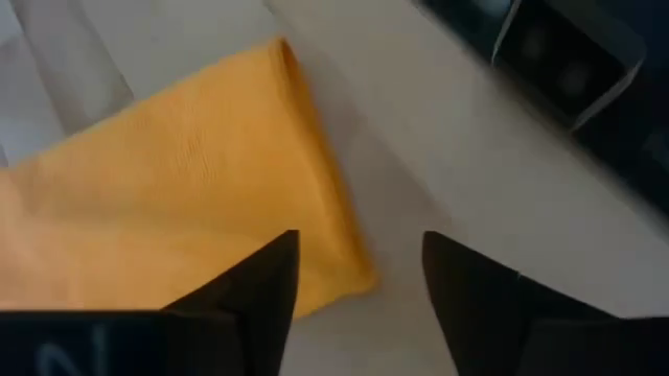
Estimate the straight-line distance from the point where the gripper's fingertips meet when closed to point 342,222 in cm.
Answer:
3.7

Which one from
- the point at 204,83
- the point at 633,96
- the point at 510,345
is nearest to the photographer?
the point at 510,345

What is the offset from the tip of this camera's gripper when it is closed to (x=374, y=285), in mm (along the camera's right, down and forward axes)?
(6, 21, 33)

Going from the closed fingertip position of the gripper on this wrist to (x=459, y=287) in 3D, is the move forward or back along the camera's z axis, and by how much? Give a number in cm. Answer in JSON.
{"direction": "back", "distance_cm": 2.7}

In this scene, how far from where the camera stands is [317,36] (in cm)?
17.6

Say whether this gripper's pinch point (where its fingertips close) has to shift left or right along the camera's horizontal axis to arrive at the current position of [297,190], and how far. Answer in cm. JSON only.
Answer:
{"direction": "left", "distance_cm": 2.8}

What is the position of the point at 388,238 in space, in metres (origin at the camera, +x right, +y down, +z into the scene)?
(0.022, 0.020, 0.146)

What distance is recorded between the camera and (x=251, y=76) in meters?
0.165

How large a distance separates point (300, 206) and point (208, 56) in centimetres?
10.7

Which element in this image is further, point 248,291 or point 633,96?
point 633,96

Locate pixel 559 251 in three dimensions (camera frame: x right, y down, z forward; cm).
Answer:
(8.6, 2.3, 13.0)

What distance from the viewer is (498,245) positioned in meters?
0.135

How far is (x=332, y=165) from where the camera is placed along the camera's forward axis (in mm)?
156

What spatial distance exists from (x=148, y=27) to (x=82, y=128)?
0.073 m

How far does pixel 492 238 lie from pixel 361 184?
0.059 metres

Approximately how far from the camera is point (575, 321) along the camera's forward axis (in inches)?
2.07

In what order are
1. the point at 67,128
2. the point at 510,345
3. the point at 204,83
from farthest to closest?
1. the point at 67,128
2. the point at 204,83
3. the point at 510,345

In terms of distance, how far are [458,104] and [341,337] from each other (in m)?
0.114

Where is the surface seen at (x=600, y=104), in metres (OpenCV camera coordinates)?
(0.087, -0.029, 0.111)

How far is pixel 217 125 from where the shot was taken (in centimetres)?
17.0

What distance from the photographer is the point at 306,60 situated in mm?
175

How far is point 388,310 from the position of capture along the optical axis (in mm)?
139

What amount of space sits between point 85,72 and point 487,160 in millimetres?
239

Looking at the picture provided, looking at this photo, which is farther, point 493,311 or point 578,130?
point 578,130

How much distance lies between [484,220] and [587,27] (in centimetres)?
7.4

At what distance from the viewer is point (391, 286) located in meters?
0.141
